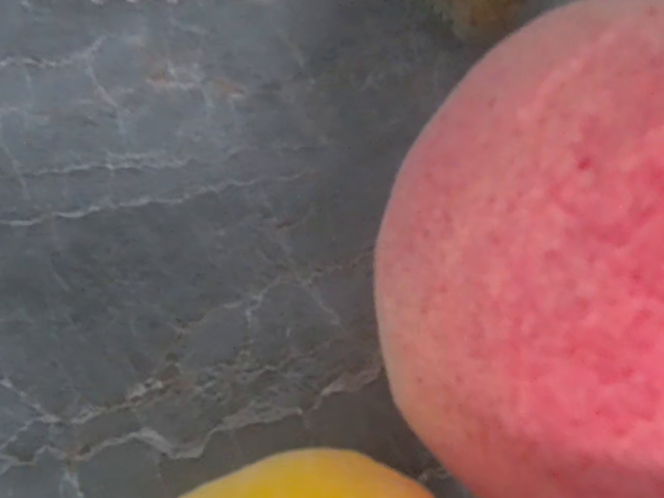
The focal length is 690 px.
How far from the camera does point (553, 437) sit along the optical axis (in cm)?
7.5

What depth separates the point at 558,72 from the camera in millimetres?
79

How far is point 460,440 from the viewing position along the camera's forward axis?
0.284 ft

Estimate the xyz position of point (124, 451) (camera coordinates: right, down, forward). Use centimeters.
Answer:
(-3.9, 3.6, 12.5)

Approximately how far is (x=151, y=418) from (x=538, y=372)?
7.9 centimetres

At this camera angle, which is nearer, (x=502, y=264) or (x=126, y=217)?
(x=502, y=264)

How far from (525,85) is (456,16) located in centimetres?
6.4

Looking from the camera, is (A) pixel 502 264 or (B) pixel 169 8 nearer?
(A) pixel 502 264

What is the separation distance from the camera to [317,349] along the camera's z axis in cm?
13.3

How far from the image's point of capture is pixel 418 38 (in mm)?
147

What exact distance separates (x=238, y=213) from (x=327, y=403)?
1.52 inches

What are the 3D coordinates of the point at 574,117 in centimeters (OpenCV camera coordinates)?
(2.6, -1.2, 7.5)

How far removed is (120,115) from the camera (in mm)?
137

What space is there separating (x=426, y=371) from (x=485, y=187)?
23 millimetres

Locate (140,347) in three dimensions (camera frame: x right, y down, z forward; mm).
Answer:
(-36, 18, 129)

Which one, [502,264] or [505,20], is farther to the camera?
[505,20]

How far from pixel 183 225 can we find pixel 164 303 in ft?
0.047

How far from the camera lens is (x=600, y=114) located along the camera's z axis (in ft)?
0.241

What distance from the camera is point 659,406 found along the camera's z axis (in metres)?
0.070

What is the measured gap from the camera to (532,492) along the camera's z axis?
8.2 cm

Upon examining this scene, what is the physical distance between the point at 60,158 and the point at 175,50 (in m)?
0.030
